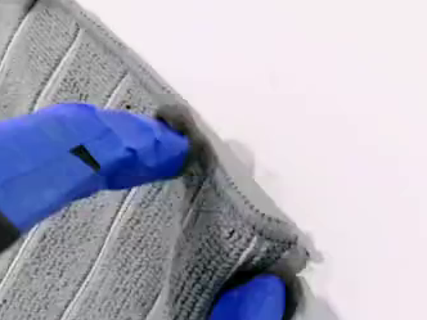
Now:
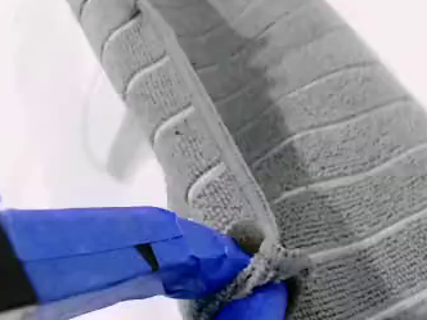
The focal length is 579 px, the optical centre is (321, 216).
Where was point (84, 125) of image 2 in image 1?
out of view
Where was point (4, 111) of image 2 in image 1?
out of view
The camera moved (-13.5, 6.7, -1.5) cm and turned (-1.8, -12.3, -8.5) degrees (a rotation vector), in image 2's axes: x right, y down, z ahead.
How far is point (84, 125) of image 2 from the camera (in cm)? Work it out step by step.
Match in image 1: out of view, so can't triangulate
Estimated depth: about 40.6 cm
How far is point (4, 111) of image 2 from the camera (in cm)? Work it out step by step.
Match in image 1: out of view, so can't triangulate
Estimated depth: about 49.2 cm
